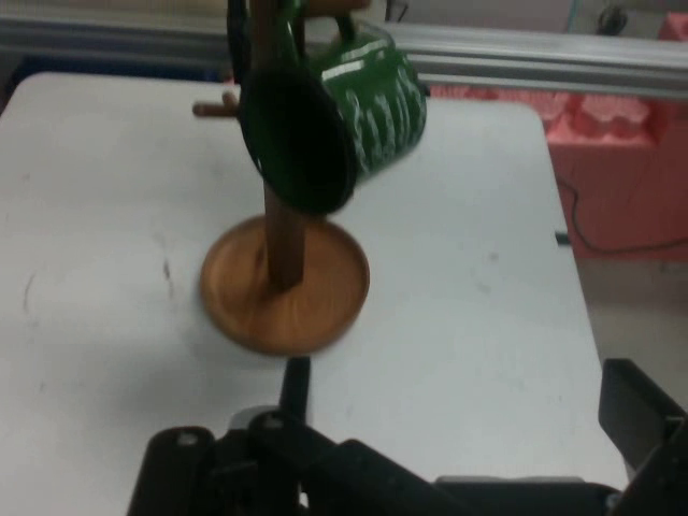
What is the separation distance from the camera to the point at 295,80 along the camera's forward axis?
35.8cm

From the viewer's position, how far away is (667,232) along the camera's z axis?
1322 millimetres

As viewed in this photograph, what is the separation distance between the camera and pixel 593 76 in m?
0.94

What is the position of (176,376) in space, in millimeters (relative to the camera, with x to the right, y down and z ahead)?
(-133, 95, 520)

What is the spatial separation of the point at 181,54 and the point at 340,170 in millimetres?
617

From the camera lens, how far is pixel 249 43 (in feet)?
2.65

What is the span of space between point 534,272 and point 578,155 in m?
0.63

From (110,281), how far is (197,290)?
76mm

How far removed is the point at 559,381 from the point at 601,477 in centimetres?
8.1

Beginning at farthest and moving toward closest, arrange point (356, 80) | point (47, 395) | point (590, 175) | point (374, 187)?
point (590, 175)
point (374, 187)
point (47, 395)
point (356, 80)

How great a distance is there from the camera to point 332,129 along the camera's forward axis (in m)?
0.41

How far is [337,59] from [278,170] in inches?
3.25

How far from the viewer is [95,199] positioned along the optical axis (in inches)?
25.10

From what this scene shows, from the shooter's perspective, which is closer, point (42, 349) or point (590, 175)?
point (42, 349)

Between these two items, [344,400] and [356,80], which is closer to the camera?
[356,80]

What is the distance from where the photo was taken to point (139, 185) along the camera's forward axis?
0.65 m

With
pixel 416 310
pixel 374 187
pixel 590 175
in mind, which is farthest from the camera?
pixel 590 175

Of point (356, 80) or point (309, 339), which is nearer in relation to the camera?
point (356, 80)

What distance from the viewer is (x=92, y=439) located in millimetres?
483

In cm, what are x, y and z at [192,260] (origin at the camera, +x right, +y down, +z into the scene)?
(-13.9, 0.3, 59.7)

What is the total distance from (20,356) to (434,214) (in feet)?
1.28

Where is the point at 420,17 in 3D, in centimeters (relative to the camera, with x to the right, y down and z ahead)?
(13.1, -41.2, 112.4)

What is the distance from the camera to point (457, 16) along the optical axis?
1129mm
